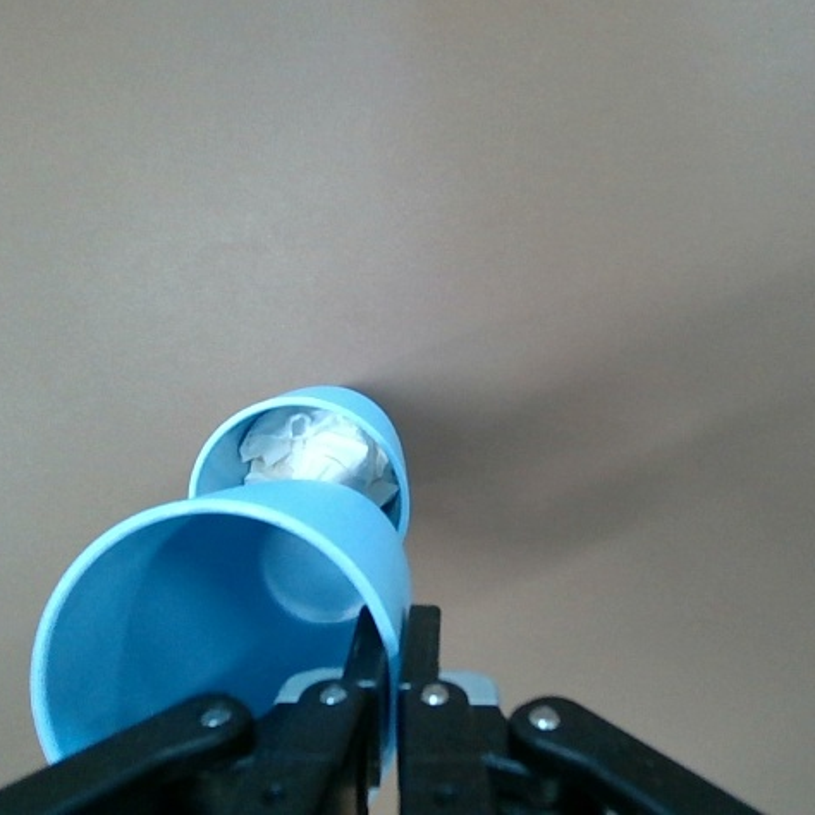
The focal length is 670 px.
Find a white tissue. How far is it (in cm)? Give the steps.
Location: (293, 444)
Edges: (244, 439), (388, 464)
Apparent size = √((388 - 244)² + (464 - 439)²) = 146 px
Real size ≈ 6.2 cm
Depth = focal length · real size / apparent size = 670 · 6.2 / 146 = 28.5 cm
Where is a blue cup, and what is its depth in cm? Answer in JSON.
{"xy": [231, 590], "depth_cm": 22.9}
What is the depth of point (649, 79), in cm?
31.8
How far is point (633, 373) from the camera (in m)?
0.338
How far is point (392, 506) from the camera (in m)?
0.290
